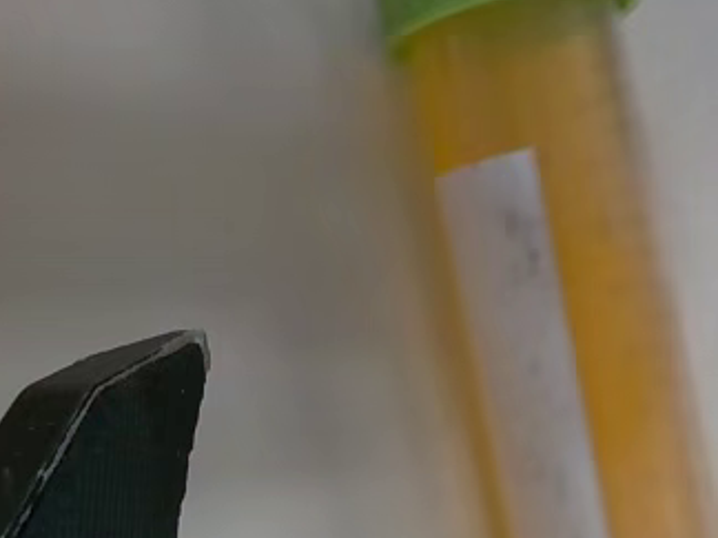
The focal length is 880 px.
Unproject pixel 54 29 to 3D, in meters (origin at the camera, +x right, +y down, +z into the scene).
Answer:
(-0.042, -0.033, 0.124)

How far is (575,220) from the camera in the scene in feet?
0.367

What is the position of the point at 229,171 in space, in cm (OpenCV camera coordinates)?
(-1.8, -1.4, 12.6)

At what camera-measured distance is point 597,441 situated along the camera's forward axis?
11.1cm

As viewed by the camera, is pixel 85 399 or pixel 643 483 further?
pixel 643 483

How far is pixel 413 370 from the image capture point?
128mm

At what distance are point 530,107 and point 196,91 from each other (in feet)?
0.155

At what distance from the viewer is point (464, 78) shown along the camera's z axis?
11.5cm

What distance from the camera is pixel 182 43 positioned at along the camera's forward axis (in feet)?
0.415

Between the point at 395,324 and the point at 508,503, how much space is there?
30mm

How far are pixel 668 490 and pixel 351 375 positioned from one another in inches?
1.83

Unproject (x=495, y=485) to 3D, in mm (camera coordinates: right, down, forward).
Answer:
(20, 32, 127)

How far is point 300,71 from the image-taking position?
0.129m

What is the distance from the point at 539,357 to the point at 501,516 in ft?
0.096

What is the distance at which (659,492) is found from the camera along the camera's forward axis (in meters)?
0.113

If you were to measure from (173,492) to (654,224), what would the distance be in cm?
8.4

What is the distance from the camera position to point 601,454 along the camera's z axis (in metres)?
0.111

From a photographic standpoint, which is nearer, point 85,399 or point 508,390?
point 85,399

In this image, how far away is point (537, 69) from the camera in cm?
11.2

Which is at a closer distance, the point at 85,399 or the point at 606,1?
the point at 85,399
